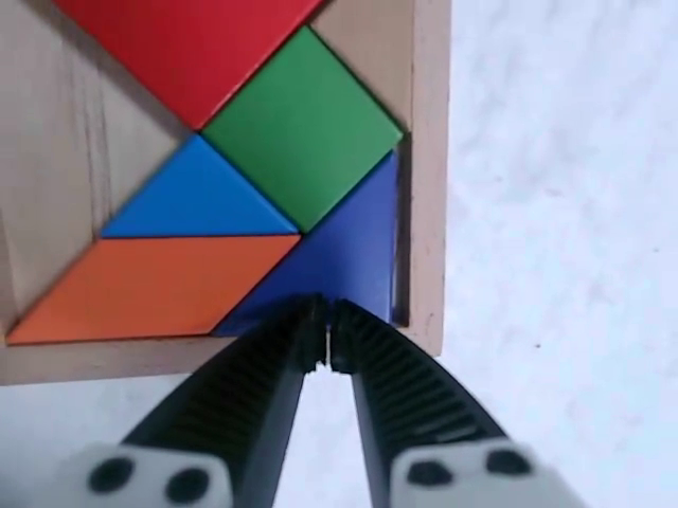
camera-to-dark blue triangle at <345, 259> distance (cm): 12.2
range the red triangle at <191, 54> to the tray floor at <54, 169> (cm): 4.3
depth at the red triangle at <191, 54> (cm): 10.6
the tray floor at <54, 169> distance to camera (cm): 11.4
